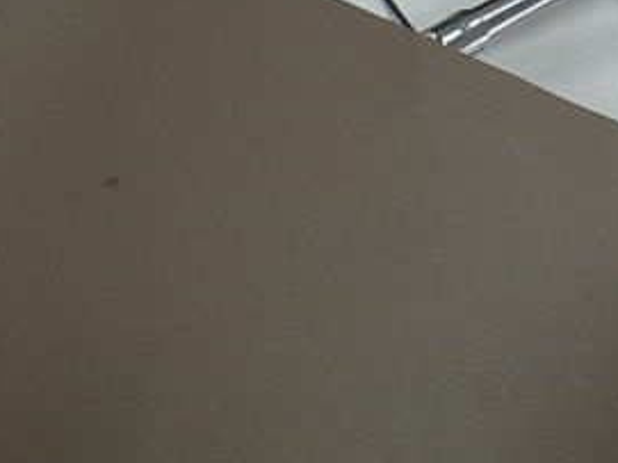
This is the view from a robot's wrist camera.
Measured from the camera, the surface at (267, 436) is two hundred sixty-six millimetres away.
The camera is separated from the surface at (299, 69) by three hundred fifty millimetres.
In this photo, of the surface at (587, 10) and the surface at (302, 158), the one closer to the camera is the surface at (302, 158).
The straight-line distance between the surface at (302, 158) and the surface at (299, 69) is thirty-eight millimetres.
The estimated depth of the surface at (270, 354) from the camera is two hundred eighty-one millimetres.
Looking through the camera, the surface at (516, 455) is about two hundred ninety-four millimetres away.
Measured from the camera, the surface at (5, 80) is three hundred millimetres away.
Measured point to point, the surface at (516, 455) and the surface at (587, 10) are four hundred four millimetres apart.
